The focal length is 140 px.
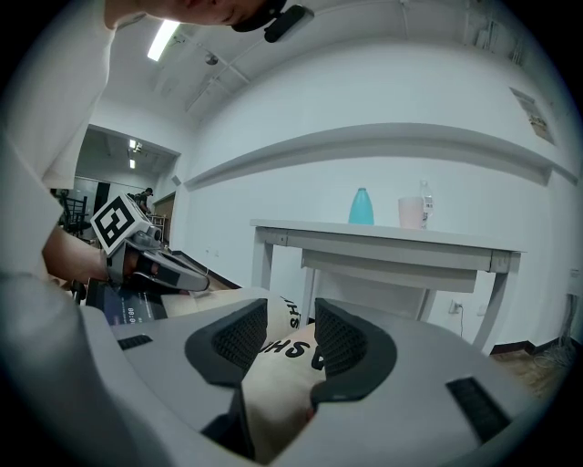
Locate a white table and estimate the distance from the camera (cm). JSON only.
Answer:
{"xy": [382, 239], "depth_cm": 27.7}

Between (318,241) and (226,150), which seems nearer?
(318,241)

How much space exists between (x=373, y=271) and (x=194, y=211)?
108.82 inches

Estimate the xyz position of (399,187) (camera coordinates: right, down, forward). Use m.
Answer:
(0.710, -0.290, 0.730)

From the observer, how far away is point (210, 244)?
1784mm

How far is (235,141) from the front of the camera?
4.785 ft

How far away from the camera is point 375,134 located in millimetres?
761

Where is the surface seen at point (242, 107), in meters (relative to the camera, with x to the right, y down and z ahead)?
(-0.672, -1.807, 1.529)

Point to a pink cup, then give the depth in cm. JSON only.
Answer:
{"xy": [409, 212], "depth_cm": 32.0}

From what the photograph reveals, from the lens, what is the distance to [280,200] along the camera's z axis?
120.9 centimetres

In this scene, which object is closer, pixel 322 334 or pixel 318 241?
pixel 322 334

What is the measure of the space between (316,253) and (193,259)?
2454mm

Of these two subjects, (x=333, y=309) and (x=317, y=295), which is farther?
(x=317, y=295)

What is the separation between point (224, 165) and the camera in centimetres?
158.8

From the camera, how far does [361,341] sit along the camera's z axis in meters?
0.052

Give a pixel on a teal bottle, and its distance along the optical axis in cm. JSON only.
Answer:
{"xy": [361, 206], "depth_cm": 40.6}

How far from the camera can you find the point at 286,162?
3.968ft

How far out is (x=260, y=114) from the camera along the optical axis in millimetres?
1281

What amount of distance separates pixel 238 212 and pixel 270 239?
120.9 centimetres

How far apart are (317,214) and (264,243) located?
659mm

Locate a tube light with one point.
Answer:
(163, 37)
